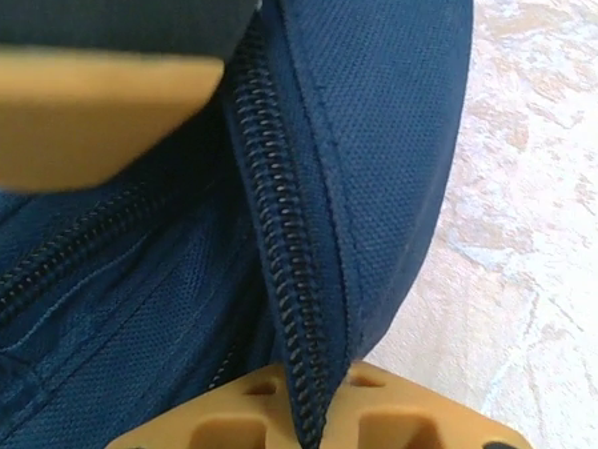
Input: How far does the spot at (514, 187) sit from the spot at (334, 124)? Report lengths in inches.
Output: Around 4.9 inches, point to point.
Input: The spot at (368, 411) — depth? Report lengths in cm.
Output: About 7.3 centimetres.
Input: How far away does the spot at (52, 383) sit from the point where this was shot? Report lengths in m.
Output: It's roughly 0.084 metres from the lens.
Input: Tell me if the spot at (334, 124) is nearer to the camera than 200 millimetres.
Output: yes
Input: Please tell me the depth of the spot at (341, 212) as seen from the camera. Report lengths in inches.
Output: 2.8 inches.
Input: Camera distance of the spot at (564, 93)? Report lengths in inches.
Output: Roughly 7.4 inches from the viewpoint.
